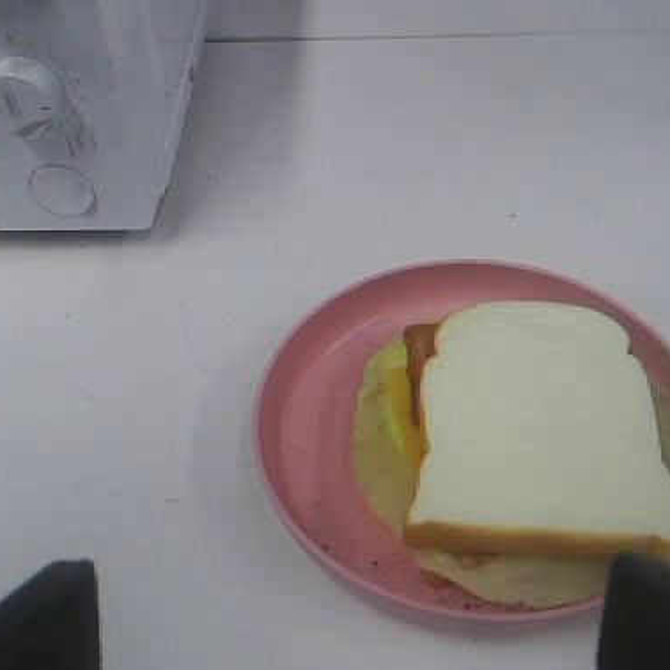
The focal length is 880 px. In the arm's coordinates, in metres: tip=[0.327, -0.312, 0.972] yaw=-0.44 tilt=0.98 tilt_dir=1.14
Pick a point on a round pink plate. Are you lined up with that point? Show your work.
Round pink plate: pixel (307, 426)
Where the gripper would land if it went straight down: below the image
Gap right in the image ≈ -0.018 m
Gap up in the image ≈ 0.200 m
Image right, in the arm's axes = (cos(yaw), sin(yaw)) = (cos(-0.44), sin(-0.44)) = (0.905, -0.426)
Image up, in the arm's axes = (-sin(yaw), cos(yaw)) = (0.426, 0.905)
Move = gap right × image right + gap up × image up = -0.018 × (0.905, -0.426) + 0.200 × (0.426, 0.905) = (0.069, 0.189) m
Goal = tip + move = (0.327, -0.312) + (0.069, 0.189) = (0.396, -0.123) m
Length of the move = √(0.069² + 0.189²) = 0.201 m
Lined up (within 0.02 m)? 0.201 ≥ 0.02, so no
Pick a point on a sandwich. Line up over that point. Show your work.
Sandwich: pixel (536, 442)
Where the gripper would land if it went straight down: below the image
Gap right in the image ≈ 0.082 m
Gap up in the image ≈ 0.156 m
Image right, in the arm's axes = (cos(yaw), sin(yaw)) = (cos(-0.44), sin(-0.44)) = (0.905, -0.426)
Image up, in the arm's axes = (-sin(yaw), cos(yaw)) = (0.426, 0.905)
Move = gap right × image right + gap up × image up = 0.082 × (0.905, -0.426) + 0.156 × (0.426, 0.905) = (0.141, 0.106) m
Goal = tip + move = (0.327, -0.312) + (0.141, 0.106) = (0.468, -0.206) m
Length of the move = √(0.141² + 0.106²) = 0.176 m
Lined up before moving (within 0.02 m)? 0.176 ≥ 0.02, so no
